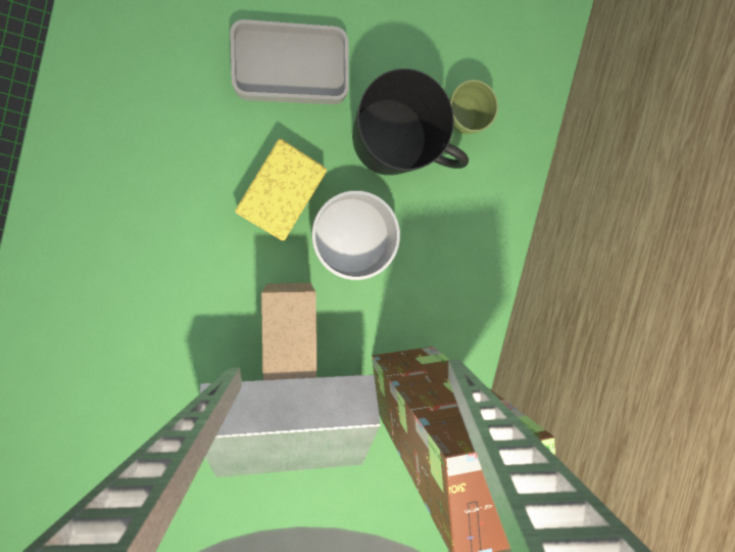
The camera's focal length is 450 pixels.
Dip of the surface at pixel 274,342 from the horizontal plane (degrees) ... 0 deg
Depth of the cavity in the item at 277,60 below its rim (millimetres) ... 14 millimeters
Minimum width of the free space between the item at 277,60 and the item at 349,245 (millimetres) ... 98 millimeters
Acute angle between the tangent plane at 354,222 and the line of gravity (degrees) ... 90 deg
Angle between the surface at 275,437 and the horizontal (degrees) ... 47 deg
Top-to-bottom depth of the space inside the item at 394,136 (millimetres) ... 74 millimeters
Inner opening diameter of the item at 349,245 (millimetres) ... 84 millimeters
